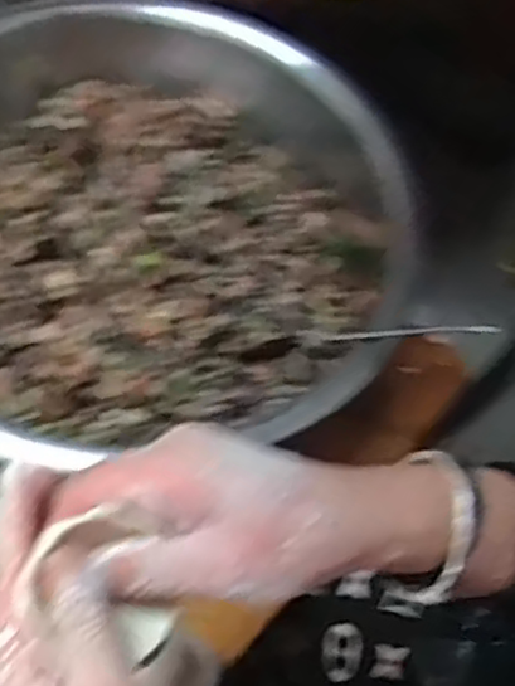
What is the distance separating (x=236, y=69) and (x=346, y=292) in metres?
0.204

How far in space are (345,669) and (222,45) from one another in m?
0.465

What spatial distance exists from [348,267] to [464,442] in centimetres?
55.9

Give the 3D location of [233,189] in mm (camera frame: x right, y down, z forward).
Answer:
(-18, -107, 630)

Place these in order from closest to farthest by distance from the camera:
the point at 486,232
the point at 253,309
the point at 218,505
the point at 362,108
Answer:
the point at 218,505
the point at 253,309
the point at 362,108
the point at 486,232

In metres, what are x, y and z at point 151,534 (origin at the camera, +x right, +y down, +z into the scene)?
(-0.040, 0.073, 0.325)

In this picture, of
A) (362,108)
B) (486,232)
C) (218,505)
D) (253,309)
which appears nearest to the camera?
(218,505)

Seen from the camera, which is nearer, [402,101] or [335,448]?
[335,448]

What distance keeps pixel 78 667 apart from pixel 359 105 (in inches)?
18.66

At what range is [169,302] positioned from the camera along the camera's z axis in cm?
56.2

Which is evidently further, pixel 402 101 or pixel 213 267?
pixel 402 101

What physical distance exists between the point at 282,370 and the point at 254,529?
25.8 cm

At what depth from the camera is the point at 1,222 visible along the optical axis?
0.598 metres

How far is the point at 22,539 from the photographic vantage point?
312 millimetres

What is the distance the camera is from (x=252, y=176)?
63.4 cm

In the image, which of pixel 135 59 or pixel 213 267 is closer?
pixel 213 267

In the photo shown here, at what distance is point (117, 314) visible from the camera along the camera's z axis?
54.3 cm

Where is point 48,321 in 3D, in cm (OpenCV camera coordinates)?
(-13.5, -1.4, 55.7)

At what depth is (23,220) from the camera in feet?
1.965

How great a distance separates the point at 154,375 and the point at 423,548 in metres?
0.240

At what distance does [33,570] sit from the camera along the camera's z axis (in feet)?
0.980

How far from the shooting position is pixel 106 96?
69.1 cm

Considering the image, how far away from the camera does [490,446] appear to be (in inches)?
46.08
